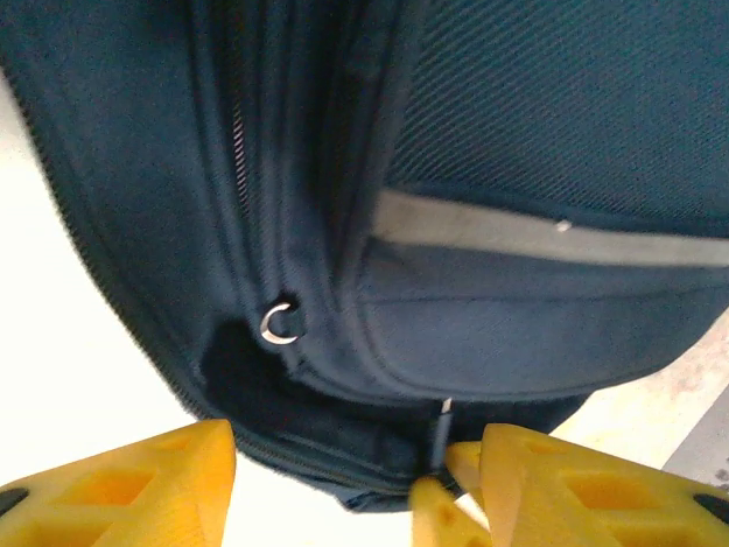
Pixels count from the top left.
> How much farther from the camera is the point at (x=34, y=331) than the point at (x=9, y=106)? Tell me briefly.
By about 1.0in.
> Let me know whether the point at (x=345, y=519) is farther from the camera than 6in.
Yes
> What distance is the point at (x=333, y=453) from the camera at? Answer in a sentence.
That's 5.4in.
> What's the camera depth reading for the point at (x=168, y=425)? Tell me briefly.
6.9in from the camera.
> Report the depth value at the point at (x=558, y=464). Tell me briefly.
2.9in.
